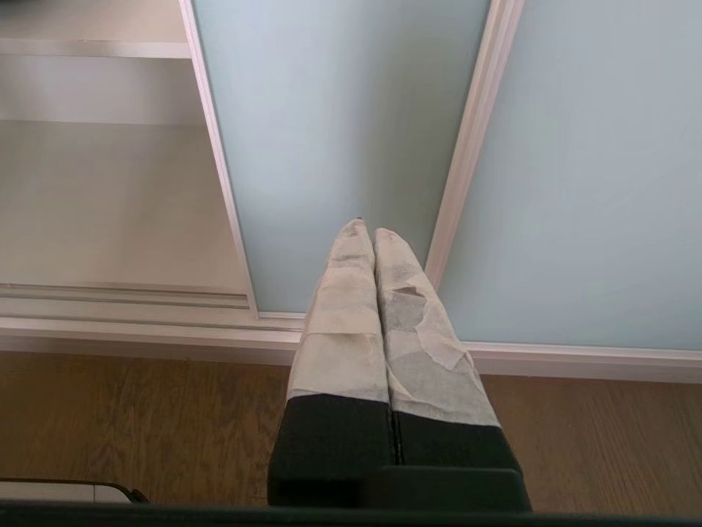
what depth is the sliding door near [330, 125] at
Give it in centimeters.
49.7 cm from the camera.
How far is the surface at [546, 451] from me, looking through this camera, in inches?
About 31.1 in.
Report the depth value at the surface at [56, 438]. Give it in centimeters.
About 72.8 cm from the camera.
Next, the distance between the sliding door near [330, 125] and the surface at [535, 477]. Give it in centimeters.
They're about 63.7 cm apart.
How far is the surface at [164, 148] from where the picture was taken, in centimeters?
Roughly 107.9 cm from the viewpoint.
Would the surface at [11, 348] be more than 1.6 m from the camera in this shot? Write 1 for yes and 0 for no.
0
